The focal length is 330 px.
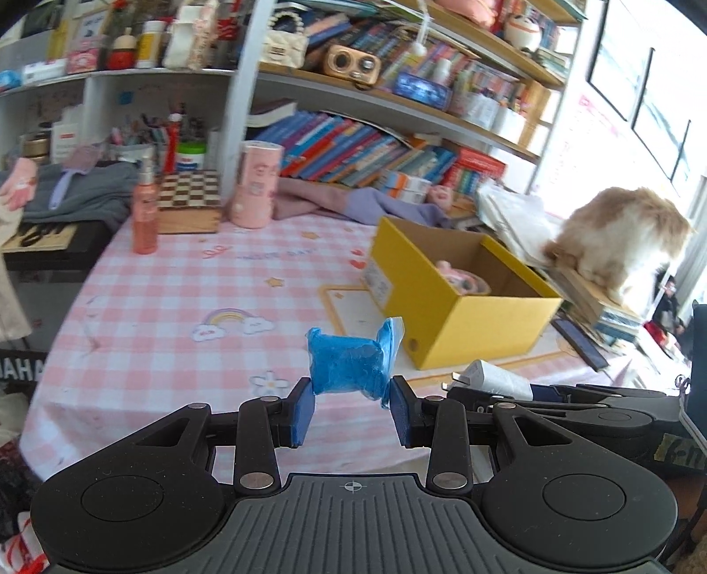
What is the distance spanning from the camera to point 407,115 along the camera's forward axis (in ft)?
3.05

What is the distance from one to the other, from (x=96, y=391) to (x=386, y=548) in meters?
0.33

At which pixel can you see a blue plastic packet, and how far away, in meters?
[351, 362], 0.145 meters

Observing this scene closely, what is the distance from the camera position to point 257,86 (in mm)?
785

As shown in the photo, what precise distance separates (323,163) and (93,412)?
30.80 inches

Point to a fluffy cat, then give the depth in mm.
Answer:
(619, 239), 539 mm

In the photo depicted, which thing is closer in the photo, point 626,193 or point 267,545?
point 267,545

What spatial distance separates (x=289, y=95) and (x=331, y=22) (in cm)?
28.9

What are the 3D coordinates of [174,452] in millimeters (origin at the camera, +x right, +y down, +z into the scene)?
(-42, 35, 63)

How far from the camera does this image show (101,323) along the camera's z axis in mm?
310

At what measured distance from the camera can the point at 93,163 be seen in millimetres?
515

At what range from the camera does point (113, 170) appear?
0.51 metres

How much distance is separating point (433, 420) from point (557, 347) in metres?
0.59

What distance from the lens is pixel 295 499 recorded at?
0.178 ft

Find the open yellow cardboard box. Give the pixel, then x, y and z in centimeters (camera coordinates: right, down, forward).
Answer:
(486,322), at (16.5, 2.3, 39.1)

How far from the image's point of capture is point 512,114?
0.77 meters

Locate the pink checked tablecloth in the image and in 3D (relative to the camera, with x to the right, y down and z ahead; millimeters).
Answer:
(177, 283), at (-249, -30, 415)

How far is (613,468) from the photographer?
51mm

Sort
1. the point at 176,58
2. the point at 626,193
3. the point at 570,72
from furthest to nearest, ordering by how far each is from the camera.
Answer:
the point at 570,72 → the point at 626,193 → the point at 176,58

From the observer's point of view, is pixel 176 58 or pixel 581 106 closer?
pixel 176 58

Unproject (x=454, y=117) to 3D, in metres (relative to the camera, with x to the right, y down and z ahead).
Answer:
(0.274, -0.515, 0.772)
